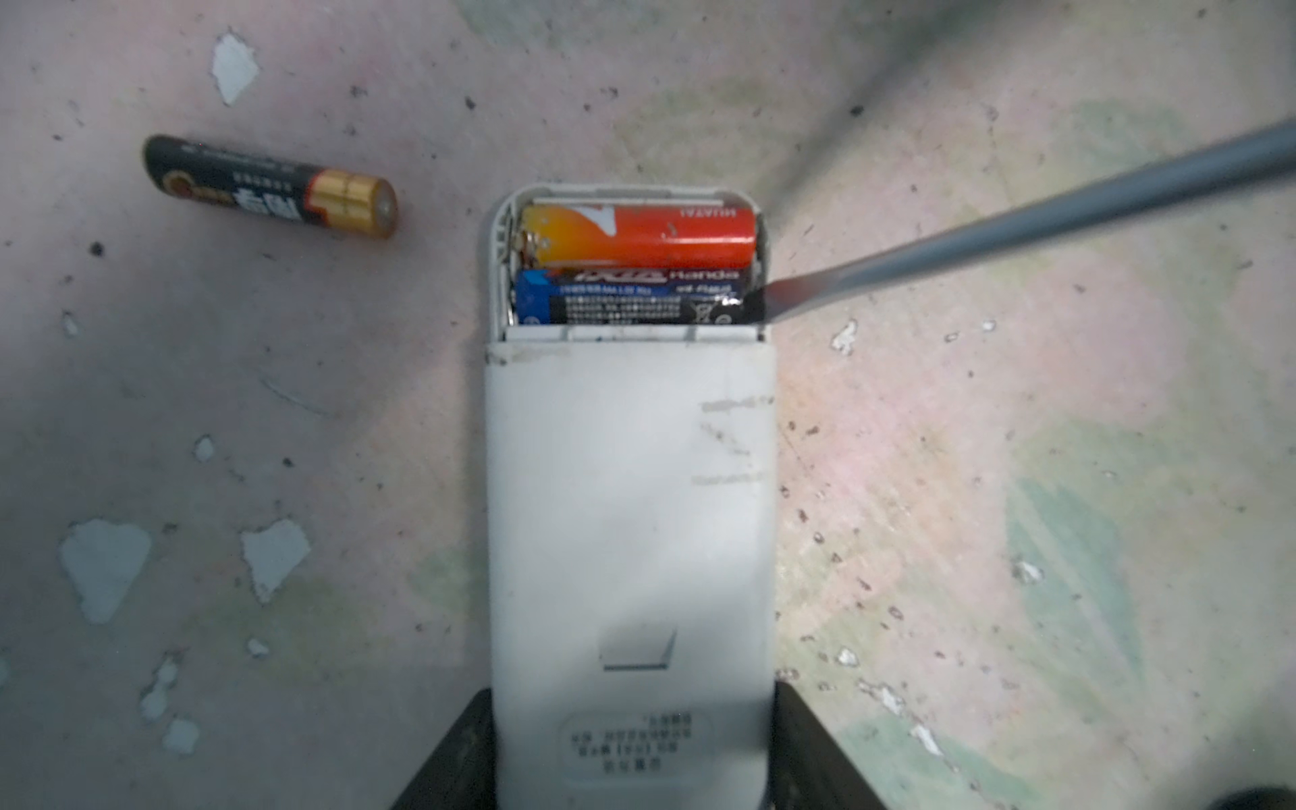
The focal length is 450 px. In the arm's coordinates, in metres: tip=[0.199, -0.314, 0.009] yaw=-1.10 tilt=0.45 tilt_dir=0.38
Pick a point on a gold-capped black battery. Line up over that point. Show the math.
Gold-capped black battery: at (272, 187)
Spot straight below the gripper: (625, 694)
Gap right in the picture ≈ -0.066 m
Gap up in the picture ≈ 0.097 m
Picture right, in the arm's axes = (cos(yaw), sin(yaw)) = (cos(-1.10), sin(-1.10)) = (0.454, -0.891)
Picture up, in the arm's axes = (-sin(yaw), cos(yaw)) = (0.891, 0.454)
Move = gap right × picture right + gap up × picture up = -0.066 × (0.454, -0.891) + 0.097 × (0.891, 0.454) = (0.056, 0.103) m
Target = tip + move = (0.199, -0.314) + (0.056, 0.103) = (0.255, -0.211) m
Length of the move = √(0.056² + 0.103²) = 0.117 m
Lined up before the move (within 0.02 m)? 0.117 ≥ 0.02, so no
